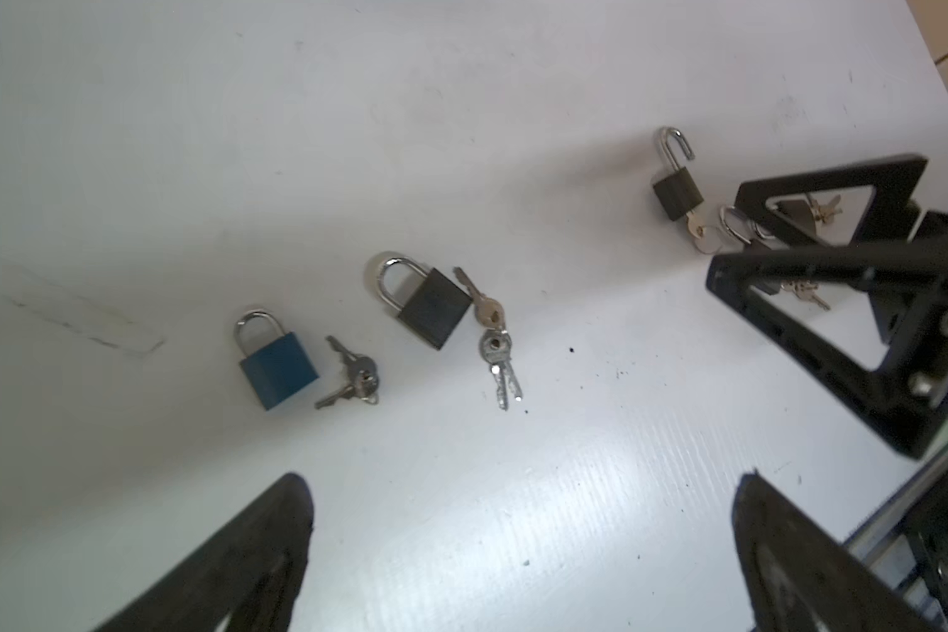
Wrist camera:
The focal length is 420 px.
Going straight to the blue padlock @ (x=280, y=371) from the key @ (x=497, y=342), does the wrist move toward the image's right or left side? Answer: Left
If a divider were set up midway between the black padlock @ (x=434, y=308) and the black lock @ (x=677, y=192), which compartment would the black padlock @ (x=434, y=308) end up in, from the camera's view: right or left? Answer: Left
Which side of the black lock @ (x=677, y=192), right or left from the camera's view, can a gripper come in from sideways with no risk of bumping the blue padlock @ (x=280, y=371)? Answer: Right
If y increases upward from the bottom of the image, is the y of the black padlock @ (x=434, y=308) minus the y of the black lock @ (x=677, y=192) negative or positive? Answer: Negative
